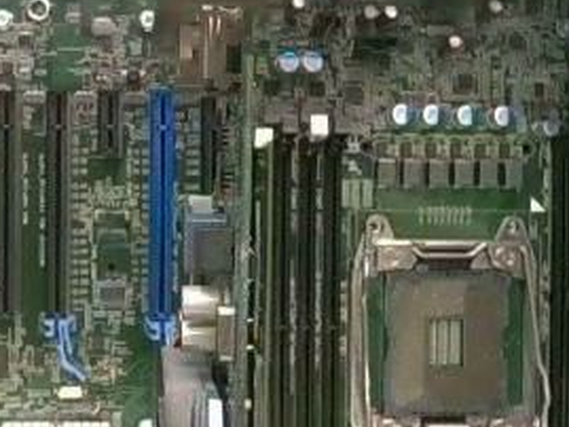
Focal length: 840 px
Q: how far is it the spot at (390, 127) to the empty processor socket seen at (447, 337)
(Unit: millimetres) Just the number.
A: 88
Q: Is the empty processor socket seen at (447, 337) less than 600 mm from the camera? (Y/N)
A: Y.
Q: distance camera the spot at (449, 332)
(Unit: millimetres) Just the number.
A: 351
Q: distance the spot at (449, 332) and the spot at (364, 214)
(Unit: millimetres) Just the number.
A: 59
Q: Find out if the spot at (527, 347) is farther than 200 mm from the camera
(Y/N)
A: Y.
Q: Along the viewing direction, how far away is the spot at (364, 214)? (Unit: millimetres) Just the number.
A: 346
